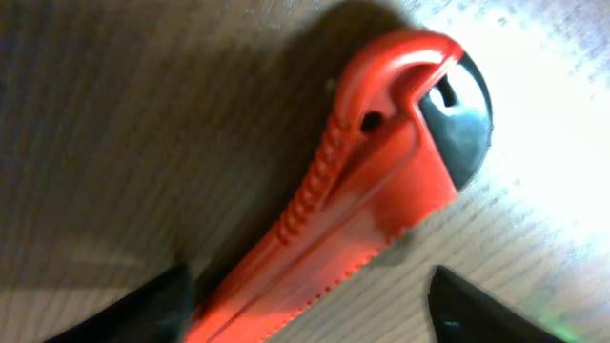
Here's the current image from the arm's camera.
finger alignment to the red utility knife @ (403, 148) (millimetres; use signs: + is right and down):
(20, -50)
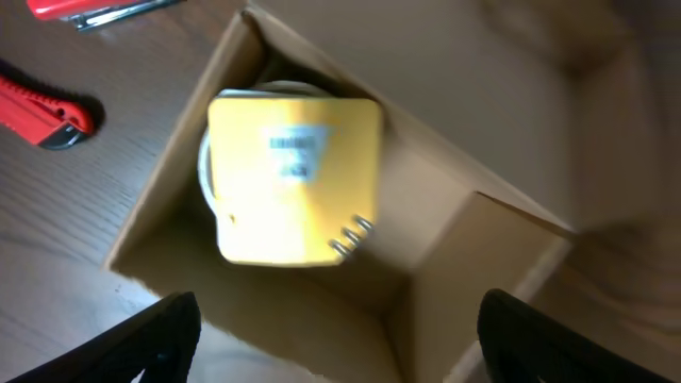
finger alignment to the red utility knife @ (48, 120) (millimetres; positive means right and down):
(-187, -20)
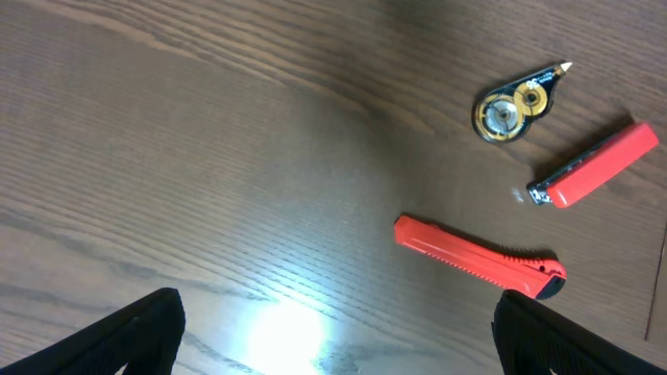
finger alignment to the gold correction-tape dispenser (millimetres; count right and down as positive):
(154, -11)
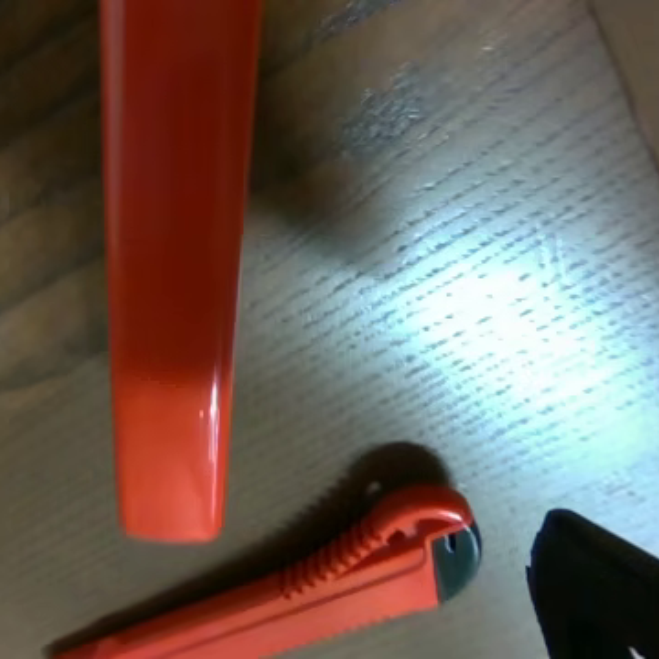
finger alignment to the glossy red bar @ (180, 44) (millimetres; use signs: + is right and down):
(-8, -72)
